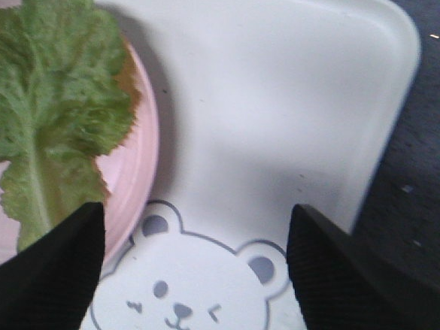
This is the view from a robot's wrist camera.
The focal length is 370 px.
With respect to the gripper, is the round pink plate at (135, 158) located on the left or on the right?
Left.
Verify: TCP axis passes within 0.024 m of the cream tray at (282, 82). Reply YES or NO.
NO.
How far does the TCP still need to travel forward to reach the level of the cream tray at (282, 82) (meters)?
~0.120 m.
